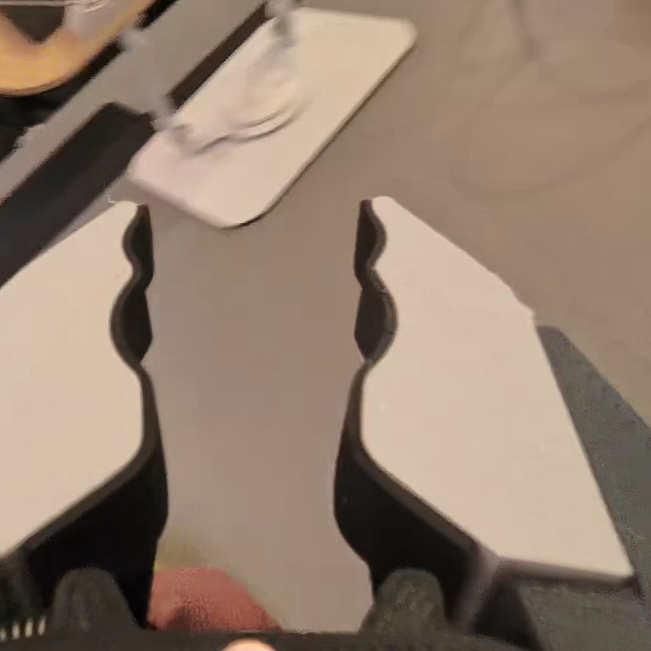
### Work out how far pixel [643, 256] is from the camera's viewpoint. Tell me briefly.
Estimated at 12.8 in.

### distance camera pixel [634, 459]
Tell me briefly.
Close to 3.1 in.

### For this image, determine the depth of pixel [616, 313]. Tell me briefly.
12.4 in from the camera.

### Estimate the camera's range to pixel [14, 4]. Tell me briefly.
About 11.8 in.

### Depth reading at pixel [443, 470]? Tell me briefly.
Close to 2.9 in.

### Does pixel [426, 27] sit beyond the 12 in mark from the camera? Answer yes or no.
Yes

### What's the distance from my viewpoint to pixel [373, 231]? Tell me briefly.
4.5 in or so.

